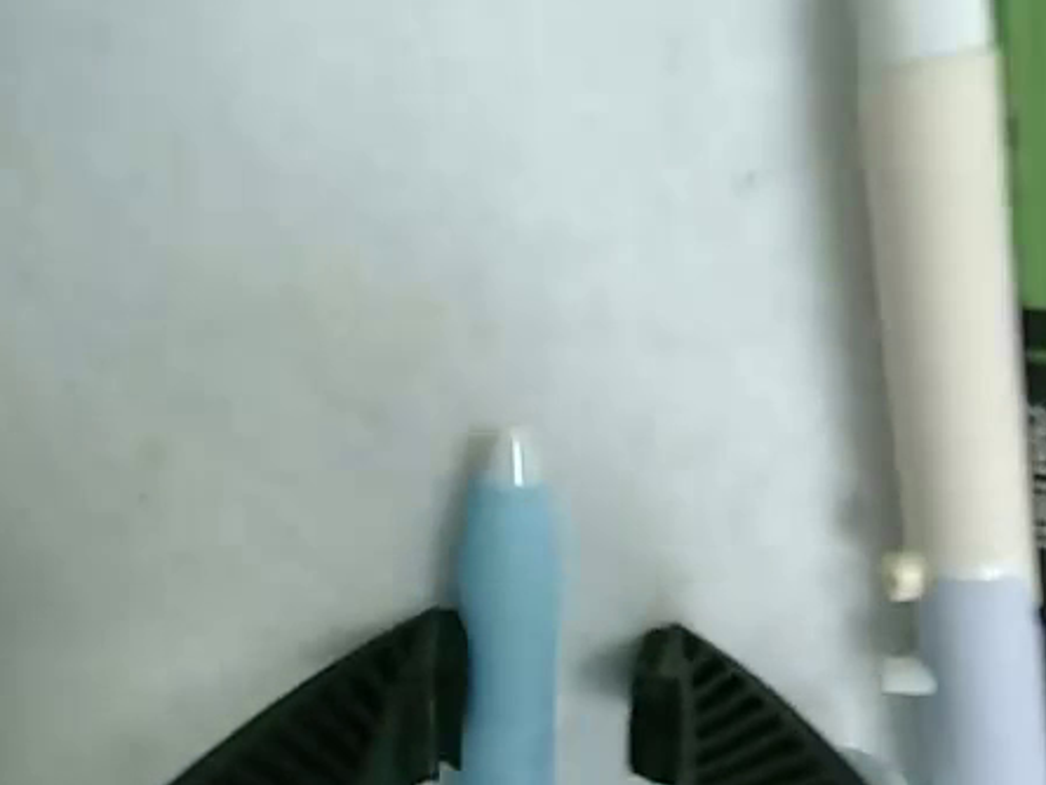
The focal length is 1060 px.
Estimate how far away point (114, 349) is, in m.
0.118
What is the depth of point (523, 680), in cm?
13.1
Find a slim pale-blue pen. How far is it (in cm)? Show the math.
Pixel: (506, 652)
Edge pixels: (461, 750), (552, 752)
Apparent size = √((552 − 461)² + (752 − 750)²) = 91 px
True size ≈ 1.2 cm
Distance = focal length × true size / apparent size = 1060 × 1.2 / 91 = 14.0 cm
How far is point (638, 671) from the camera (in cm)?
12.3
